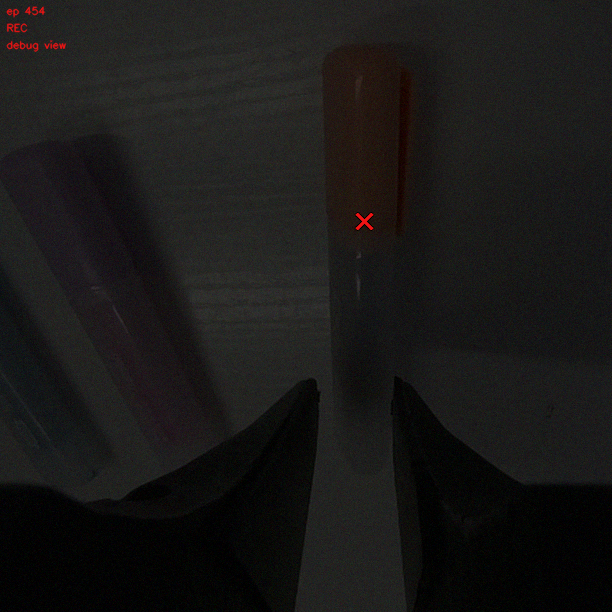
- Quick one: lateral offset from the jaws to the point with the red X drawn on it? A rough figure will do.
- right: 3mm
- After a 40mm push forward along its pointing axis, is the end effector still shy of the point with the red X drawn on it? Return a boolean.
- false
